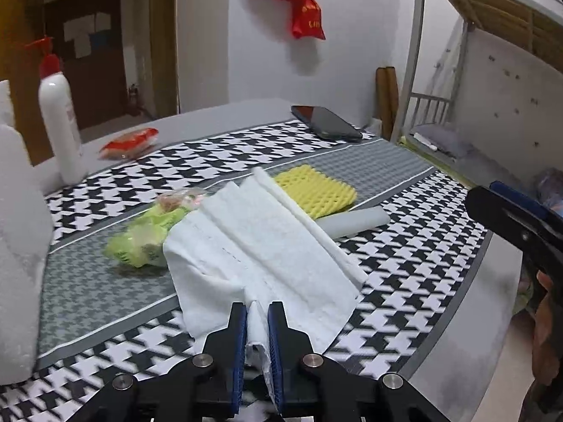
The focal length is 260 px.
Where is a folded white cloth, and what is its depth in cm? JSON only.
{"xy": [263, 245], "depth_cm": 14.2}
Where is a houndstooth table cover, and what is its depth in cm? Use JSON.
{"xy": [402, 287], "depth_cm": 17.1}
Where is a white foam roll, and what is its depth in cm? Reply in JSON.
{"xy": [360, 219], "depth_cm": 21.1}
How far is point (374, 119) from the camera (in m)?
1.853
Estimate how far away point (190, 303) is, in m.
0.141
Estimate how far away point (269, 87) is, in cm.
128.7
